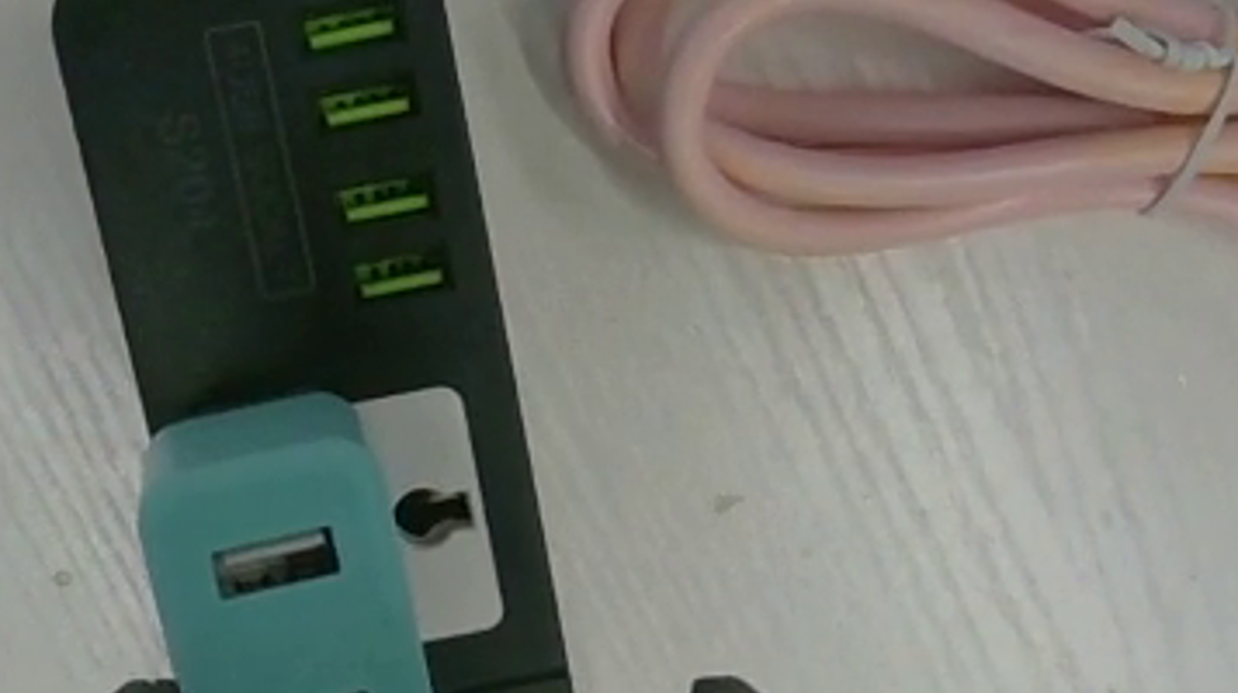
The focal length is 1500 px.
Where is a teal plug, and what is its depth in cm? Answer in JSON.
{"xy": [272, 538], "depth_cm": 15.2}
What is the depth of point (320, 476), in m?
0.150
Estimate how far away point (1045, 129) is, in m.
0.207
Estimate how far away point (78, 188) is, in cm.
21.7
